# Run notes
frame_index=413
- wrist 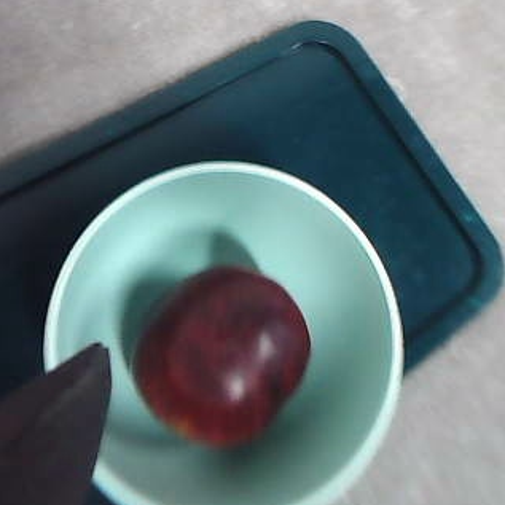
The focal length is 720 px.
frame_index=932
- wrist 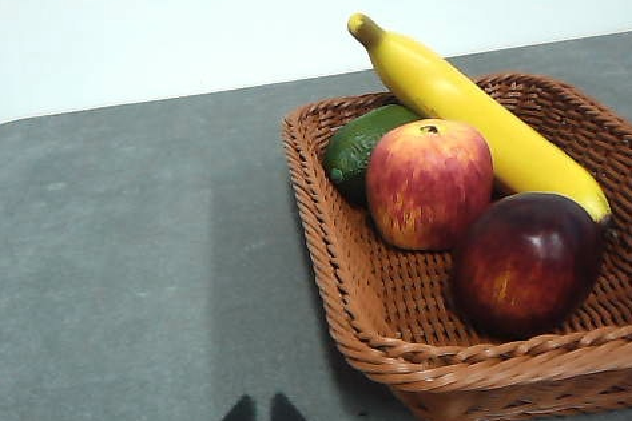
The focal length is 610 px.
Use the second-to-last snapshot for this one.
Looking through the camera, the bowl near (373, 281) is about twenty-seven centimetres away.
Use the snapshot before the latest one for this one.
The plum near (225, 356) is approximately five centimetres in width.
